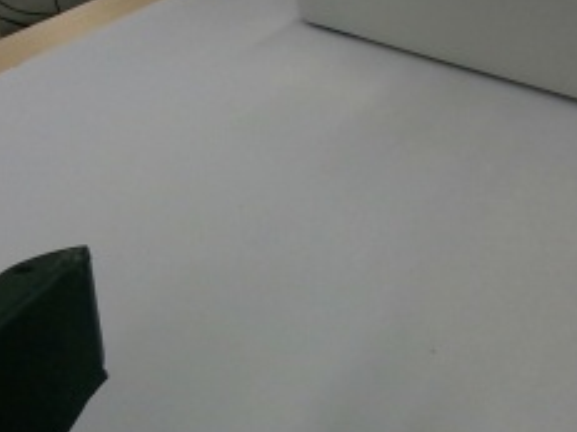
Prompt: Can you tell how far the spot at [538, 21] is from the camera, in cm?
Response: The depth is 32.4 cm.

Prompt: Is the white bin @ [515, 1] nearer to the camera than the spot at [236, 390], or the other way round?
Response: Going with the spot at [236, 390].

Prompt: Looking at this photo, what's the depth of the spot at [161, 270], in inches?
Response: Roughly 10.1 in.

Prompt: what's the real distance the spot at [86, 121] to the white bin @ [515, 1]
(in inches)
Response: It comes to 11.0 in.

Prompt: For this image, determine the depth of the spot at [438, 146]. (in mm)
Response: Looks like 322 mm.

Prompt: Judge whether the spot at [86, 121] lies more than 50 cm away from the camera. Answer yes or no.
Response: no

